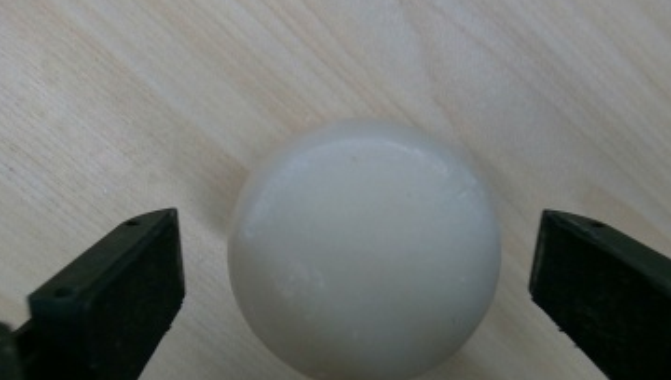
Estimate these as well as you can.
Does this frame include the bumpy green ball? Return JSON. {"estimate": false}
